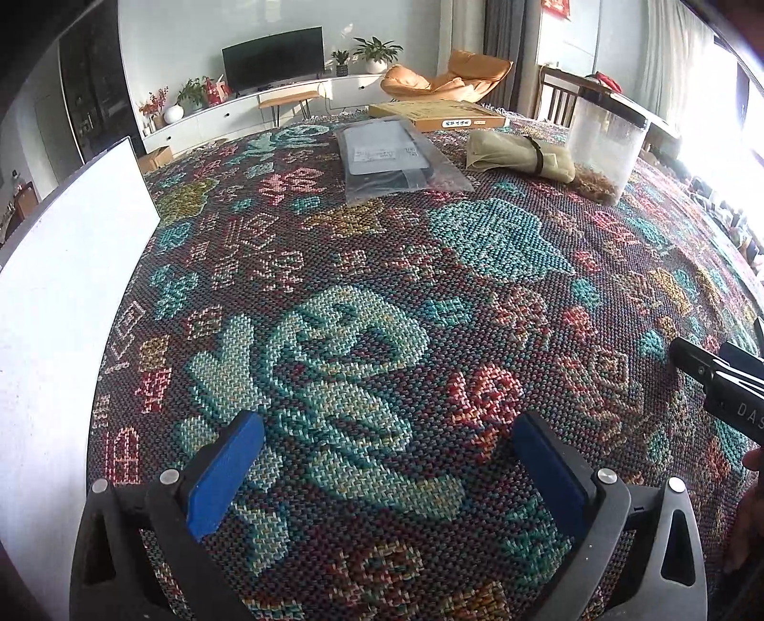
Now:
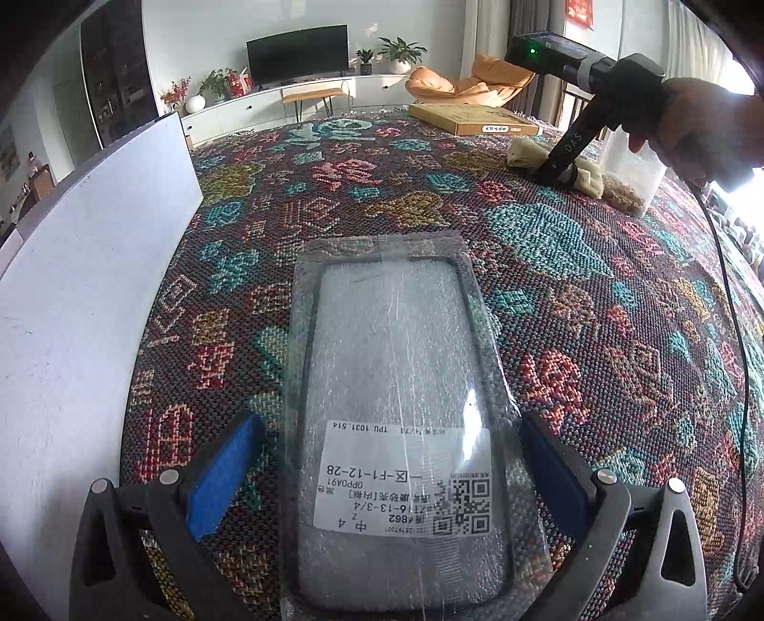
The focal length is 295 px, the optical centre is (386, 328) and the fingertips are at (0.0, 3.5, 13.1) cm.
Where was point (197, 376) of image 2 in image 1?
[142, 401]
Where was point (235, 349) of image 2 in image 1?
[172, 375]
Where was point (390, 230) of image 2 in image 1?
[322, 242]
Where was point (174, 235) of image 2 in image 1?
[129, 261]
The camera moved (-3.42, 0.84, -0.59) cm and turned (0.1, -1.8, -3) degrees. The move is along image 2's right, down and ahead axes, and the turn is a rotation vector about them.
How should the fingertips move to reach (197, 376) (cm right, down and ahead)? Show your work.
In image 1: (142, 401)
Lens distortion: too large to triangulate
Depth by eye ≈ 12.1 cm
Right of the camera ≈ -9.2 cm
Down from the camera ≈ 2.3 cm
Offset = (right, down, depth) - fingertips = (-9.2, 2.3, 12.1) - (0.0, 3.5, 13.1) = (-9.2, -1.2, -1.0) cm
Would the fingertips close on that exact spot? no
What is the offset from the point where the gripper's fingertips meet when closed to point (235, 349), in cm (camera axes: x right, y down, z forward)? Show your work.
In image 1: (172, 375)
Lens distortion: too large to triangulate
Depth by eye ≈ 13.1 cm
Right of the camera ≈ -7.4 cm
Down from the camera ≈ 1.0 cm
Offset = (right, down, depth) - fingertips = (-7.4, 1.0, 13.1) - (0.0, 3.5, 13.1) = (-7.4, -2.5, 0.0) cm
Would the fingertips close on that exact spot? no
